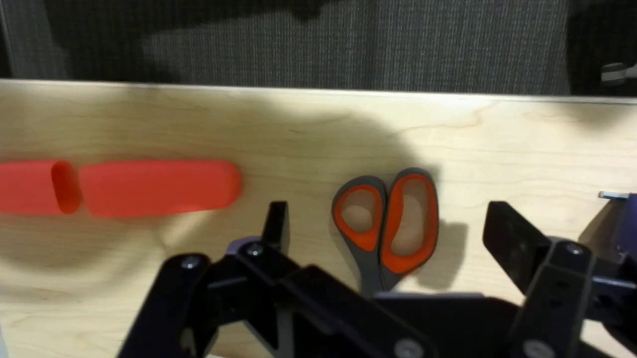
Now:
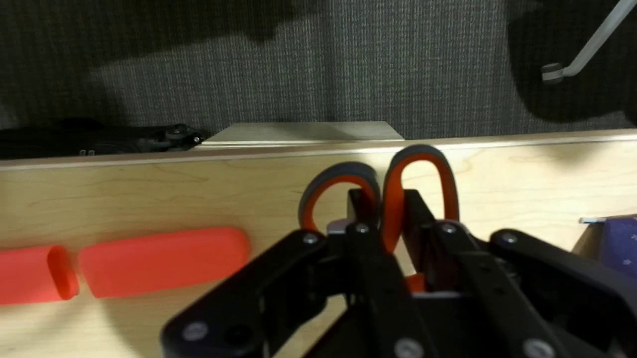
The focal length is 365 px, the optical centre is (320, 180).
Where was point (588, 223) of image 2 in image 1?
[609, 199]
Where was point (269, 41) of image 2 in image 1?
[313, 20]
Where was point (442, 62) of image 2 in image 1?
[490, 53]
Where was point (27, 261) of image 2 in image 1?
[34, 172]
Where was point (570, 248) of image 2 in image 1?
[586, 224]
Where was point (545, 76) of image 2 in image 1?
[605, 77]
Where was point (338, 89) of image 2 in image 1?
[378, 73]
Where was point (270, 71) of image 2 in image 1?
[311, 50]
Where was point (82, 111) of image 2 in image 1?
[131, 75]
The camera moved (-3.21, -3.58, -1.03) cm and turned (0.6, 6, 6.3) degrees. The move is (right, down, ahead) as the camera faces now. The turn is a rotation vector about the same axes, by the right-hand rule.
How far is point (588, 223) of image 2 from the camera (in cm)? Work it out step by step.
In image 1: (609, 199)
Lens distortion: small
With the camera's turn undone = (609, 199) rotated by (-0.6, -6, -6.3) degrees = (552, 174)
Shift in y = 174 - 223 = -49 px
Pixels from centre = 174 - 180 = -6 px
Depth = (focal length * move down - pixels from centre * move ahead) / shift = (365 * (-3.58) - (-6) * (-1.03)) / (-49) = (-1306.7 - 6.18) / (-49) = -1312.88 / (-49) = 26.8 cm
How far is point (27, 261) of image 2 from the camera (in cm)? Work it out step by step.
In image 1: (34, 172)
Lens distortion: small
With the camera's turn undone = (34, 172) rotated by (-0.6, -6, -6.3) degrees = (-32, 212)
Shift in x = -32 - 27 = -59 px
Pixels from centre = -32 - 320 = -352 px
Depth = (focal length * move right - pixels from centre * move ahead) / shift = (365 * (-3.21) - (-352) * (-1.03)) / (-59) = (-1171.65 - 362.56) / (-59) = -1534.21 / (-59) = 26.0 cm
